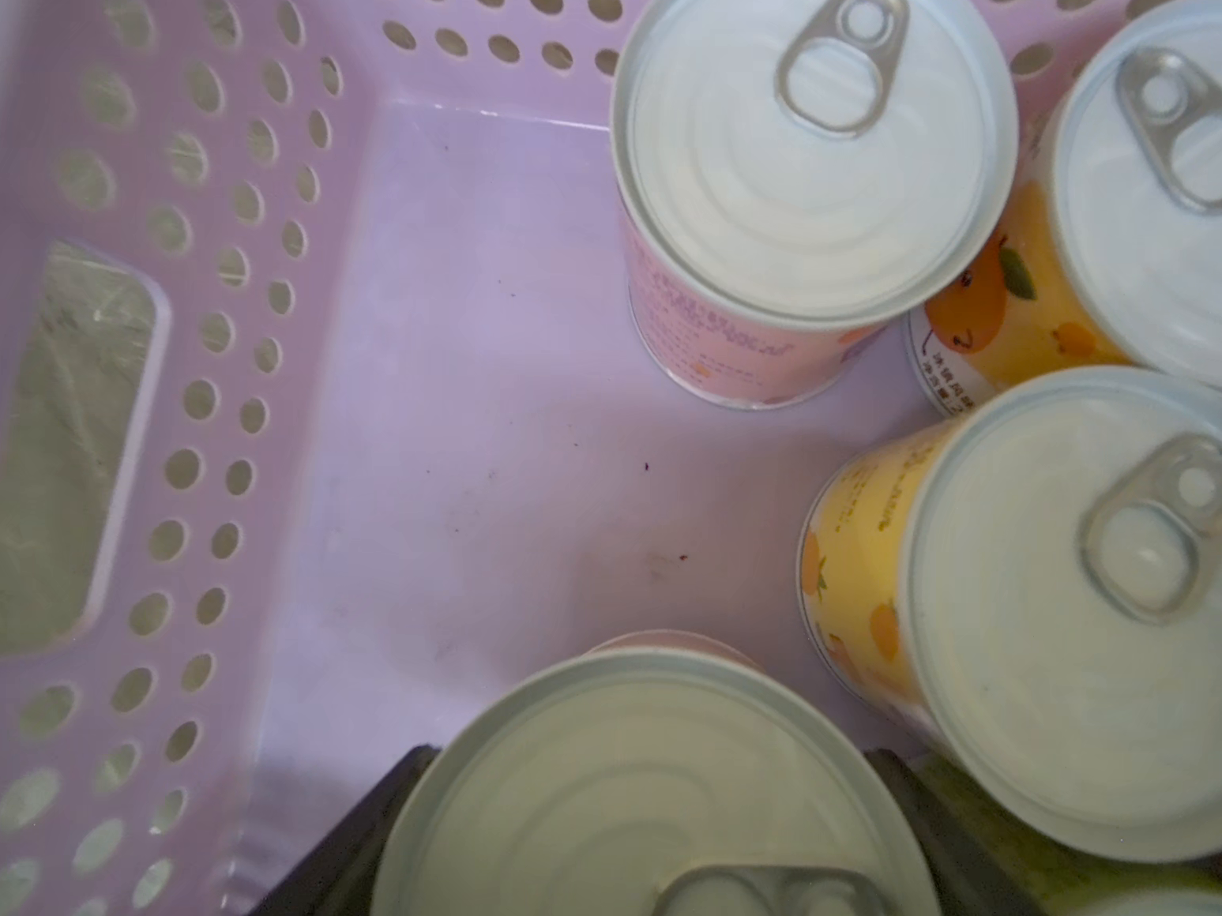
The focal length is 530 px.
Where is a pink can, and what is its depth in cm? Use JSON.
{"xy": [813, 122], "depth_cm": 10.3}
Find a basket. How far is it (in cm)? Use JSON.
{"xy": [423, 487], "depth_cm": 15.7}
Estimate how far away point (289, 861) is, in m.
0.146
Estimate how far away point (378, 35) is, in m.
0.147
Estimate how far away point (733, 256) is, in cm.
10.2
